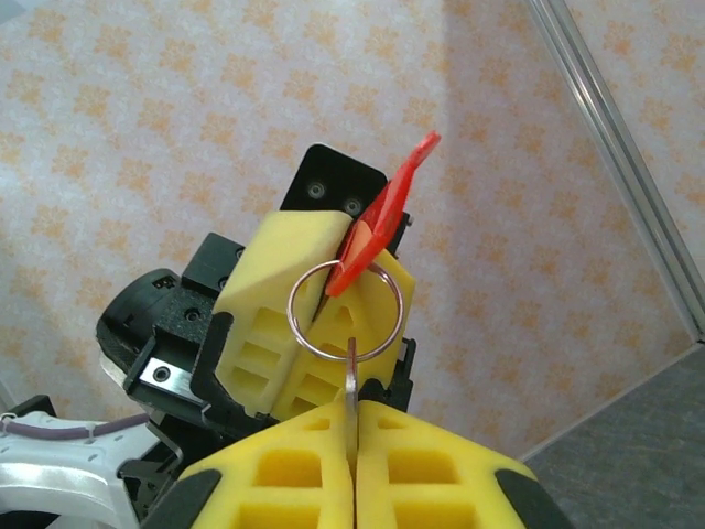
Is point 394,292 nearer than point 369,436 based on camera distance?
No

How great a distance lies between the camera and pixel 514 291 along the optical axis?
70.4 centimetres

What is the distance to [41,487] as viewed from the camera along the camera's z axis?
28.8cm

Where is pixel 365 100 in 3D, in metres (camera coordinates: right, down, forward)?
(0.013, -0.249, 0.670)

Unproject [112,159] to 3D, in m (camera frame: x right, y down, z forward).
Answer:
(-0.365, -0.152, 0.638)

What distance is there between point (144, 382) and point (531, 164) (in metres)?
0.684

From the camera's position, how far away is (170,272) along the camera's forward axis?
0.251 meters

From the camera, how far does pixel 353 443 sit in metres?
0.071

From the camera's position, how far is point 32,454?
30.0cm

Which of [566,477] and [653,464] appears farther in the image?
[566,477]

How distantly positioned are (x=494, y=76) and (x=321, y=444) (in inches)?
28.83

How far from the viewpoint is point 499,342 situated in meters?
0.704

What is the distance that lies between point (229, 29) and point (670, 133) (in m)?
0.669

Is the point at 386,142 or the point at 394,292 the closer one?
the point at 394,292

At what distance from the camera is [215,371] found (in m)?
0.119

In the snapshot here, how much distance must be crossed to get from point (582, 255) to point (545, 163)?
164 mm

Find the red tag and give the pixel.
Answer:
(383,215)

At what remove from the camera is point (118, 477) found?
0.259 m
